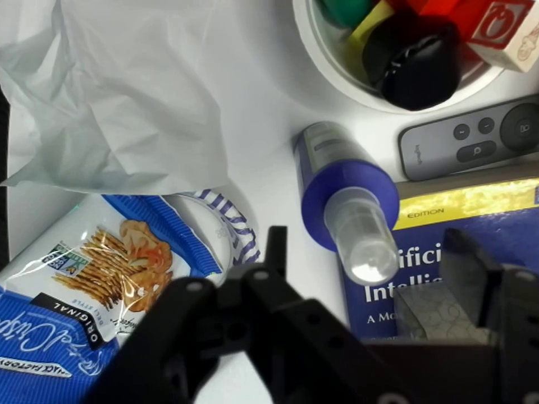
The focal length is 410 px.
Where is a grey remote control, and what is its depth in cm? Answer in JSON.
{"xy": [526, 125], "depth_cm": 32.6}
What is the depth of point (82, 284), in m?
0.292
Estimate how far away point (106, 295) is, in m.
0.304
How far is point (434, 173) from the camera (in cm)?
33.7
